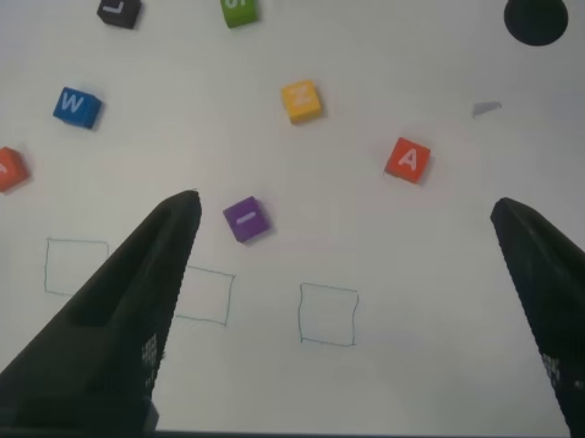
### Does the orange-red block located at (409,158) have a width larger than 52 mm? Write 1 for yes and 0 for no.
0

### Let's figure out how wide the yellow block located at (300,96) is.
about 30 mm

### How wide must the gripper open to fit around the purple block located at (246,219)?
about 29 mm

### Camera distance of the yellow block located at (300,96)?
about 352 mm

### the depth at the purple block located at (246,219)?
about 340 mm

